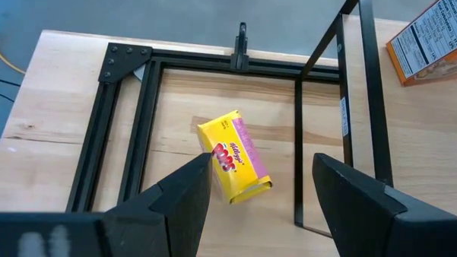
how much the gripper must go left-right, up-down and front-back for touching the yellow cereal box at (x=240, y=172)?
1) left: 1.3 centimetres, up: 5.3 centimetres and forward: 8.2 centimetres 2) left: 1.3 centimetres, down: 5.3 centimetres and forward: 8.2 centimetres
2)
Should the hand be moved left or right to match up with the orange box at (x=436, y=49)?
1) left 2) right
2)
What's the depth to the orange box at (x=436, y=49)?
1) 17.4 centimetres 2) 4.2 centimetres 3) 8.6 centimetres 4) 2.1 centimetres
1)
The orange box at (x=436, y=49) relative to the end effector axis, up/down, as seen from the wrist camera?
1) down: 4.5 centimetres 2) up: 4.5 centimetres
2)
